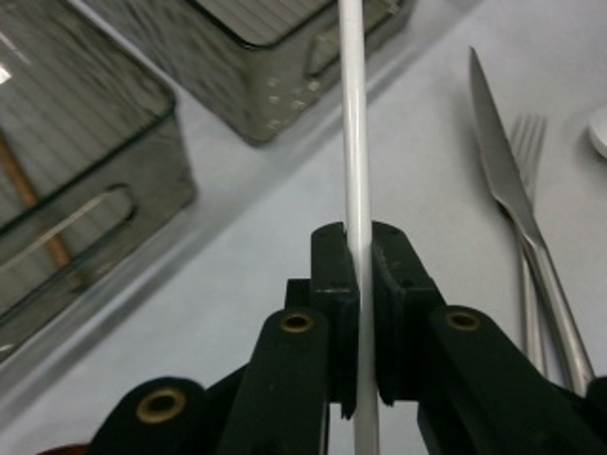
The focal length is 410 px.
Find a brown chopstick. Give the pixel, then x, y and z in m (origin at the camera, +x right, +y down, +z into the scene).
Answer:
(4, 162), at (-0.154, -0.034, 0.217)

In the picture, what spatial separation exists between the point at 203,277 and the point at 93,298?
52mm

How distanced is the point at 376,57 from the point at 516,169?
0.12m

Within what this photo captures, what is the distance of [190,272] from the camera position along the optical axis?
20.9 cm

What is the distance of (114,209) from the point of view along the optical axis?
0.552 feet

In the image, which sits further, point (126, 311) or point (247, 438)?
point (126, 311)

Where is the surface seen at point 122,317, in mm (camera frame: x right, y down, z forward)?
(-86, 43, 198)

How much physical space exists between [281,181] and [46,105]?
0.447 ft

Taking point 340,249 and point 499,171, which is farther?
point 499,171

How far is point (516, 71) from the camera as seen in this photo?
10.87 inches

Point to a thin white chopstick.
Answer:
(355,143)

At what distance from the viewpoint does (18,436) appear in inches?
6.97

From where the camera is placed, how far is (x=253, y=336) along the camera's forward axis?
7.90 inches

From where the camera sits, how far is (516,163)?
9.79 inches

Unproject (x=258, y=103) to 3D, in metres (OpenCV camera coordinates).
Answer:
(-0.021, -0.060, 0.199)

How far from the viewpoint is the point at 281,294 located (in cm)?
20.9

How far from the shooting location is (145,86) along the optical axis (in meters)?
0.17

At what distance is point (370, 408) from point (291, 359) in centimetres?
3.6

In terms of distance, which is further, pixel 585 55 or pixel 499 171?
pixel 585 55
